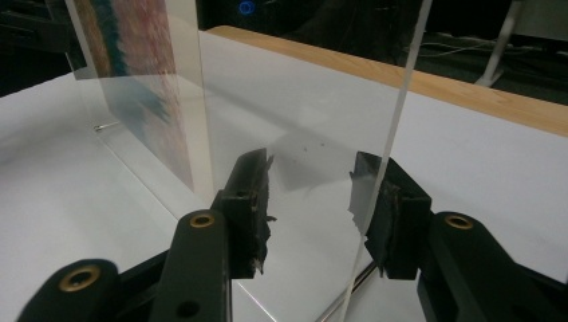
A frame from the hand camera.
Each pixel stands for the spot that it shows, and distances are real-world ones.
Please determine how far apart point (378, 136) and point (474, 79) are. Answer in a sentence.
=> A string stretched from point (378, 136) to point (474, 79) would measure 180.0 centimeters.
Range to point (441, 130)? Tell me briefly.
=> The range from the camera to point (441, 130) is 28.2 centimeters.
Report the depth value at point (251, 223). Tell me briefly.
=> The picture puts point (251, 223) at a depth of 7.5 centimeters.
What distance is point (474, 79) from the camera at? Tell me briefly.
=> The distance from the camera to point (474, 79) is 151.7 centimeters.
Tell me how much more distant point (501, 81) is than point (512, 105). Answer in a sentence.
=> Measured from the camera, point (501, 81) sits behind point (512, 105) by 115.3 centimeters.
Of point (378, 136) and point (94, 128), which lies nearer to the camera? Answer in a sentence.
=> When point (378, 136) and point (94, 128) are compared by distance to the camera, the closer is point (378, 136).
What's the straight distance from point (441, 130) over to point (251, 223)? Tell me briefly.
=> The distance separating point (441, 130) and point (251, 223) is roughly 26.7 centimeters.
